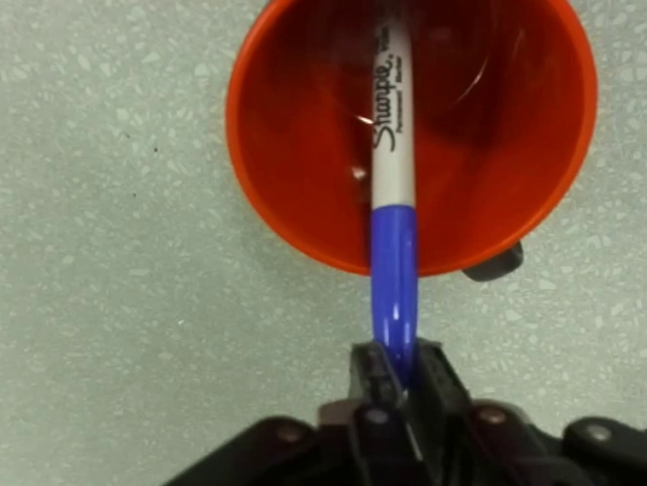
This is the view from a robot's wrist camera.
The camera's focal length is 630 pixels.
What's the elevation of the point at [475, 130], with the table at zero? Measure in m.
0.027

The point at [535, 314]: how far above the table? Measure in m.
0.000

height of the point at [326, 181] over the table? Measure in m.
0.053

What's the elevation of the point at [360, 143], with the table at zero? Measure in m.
0.025

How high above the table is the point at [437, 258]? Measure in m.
0.084

